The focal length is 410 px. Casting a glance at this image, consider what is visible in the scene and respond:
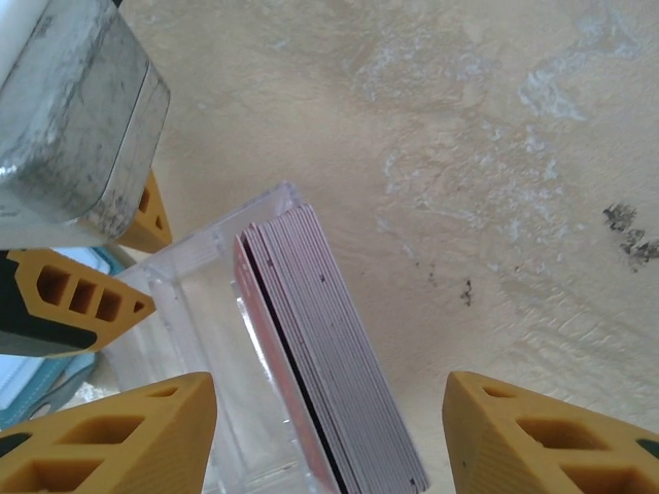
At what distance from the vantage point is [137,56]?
0.247 feet

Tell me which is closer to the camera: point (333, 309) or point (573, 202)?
point (333, 309)

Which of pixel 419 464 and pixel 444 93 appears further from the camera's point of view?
pixel 444 93

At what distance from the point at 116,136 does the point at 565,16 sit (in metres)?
0.208

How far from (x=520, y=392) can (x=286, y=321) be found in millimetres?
60

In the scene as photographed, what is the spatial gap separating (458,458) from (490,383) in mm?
17

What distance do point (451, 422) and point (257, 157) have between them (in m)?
0.157

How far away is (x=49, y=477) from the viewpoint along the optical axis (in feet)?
0.199

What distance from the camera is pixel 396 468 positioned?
0.343 ft

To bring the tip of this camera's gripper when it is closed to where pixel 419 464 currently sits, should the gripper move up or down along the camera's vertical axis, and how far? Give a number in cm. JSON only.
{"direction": "down", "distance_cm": 2.4}

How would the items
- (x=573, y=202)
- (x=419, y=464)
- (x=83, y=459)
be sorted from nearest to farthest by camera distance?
(x=83, y=459)
(x=419, y=464)
(x=573, y=202)

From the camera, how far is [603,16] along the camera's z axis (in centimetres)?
18.5

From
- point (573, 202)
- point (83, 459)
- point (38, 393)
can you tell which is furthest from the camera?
point (38, 393)

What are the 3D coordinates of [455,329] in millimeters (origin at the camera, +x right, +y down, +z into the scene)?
(58, 38, 182)

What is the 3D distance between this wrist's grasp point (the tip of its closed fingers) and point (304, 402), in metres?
0.020

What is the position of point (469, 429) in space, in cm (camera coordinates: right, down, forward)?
(2.8, 3.6, 7.9)

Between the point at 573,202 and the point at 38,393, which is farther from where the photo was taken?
the point at 38,393

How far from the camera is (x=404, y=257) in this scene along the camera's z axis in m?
0.189

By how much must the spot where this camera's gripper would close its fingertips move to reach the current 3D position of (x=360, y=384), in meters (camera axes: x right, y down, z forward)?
(0.008, 0.004, 0.015)

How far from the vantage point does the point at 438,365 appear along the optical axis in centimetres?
18.2

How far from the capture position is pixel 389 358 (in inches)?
7.30

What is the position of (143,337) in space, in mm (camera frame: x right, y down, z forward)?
(-94, 47, 207)

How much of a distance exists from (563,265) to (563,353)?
0.038 m

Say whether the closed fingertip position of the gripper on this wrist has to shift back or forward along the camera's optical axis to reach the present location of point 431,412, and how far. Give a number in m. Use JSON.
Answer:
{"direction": "forward", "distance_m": 0.086}

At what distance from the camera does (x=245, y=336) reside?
198 millimetres

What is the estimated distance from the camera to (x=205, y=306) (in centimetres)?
20.3

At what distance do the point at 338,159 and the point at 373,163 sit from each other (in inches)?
0.68
